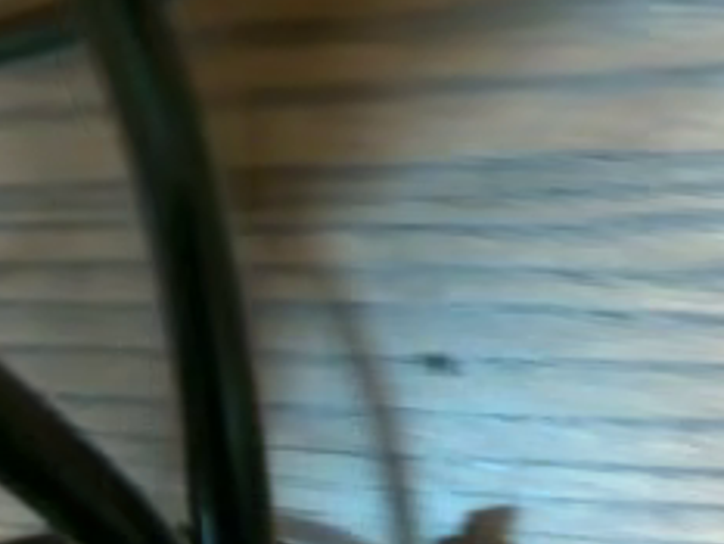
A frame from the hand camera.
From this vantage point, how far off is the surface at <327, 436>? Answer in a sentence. It's roughly 0.133 m from the lens.
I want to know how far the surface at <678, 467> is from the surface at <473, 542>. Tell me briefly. Close to 0.029 m.
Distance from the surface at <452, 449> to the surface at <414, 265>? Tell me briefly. ~0.027 m
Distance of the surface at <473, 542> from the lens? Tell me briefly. About 0.139 m.
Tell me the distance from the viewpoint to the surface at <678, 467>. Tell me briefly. About 0.131 m from the camera.
